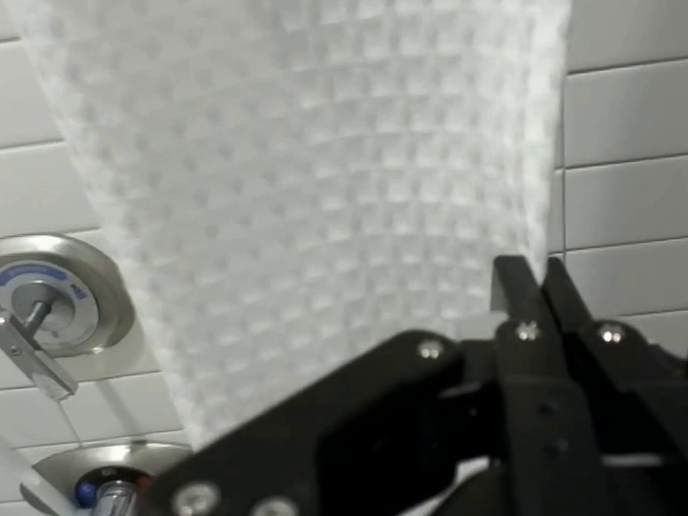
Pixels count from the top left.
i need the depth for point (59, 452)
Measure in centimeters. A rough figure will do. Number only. 73
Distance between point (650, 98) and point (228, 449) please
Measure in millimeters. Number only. 477
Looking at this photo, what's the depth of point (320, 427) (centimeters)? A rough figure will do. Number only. 10
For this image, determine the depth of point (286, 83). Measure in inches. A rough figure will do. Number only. 9
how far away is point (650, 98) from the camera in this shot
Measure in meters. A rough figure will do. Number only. 0.49
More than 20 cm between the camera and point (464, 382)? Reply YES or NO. NO
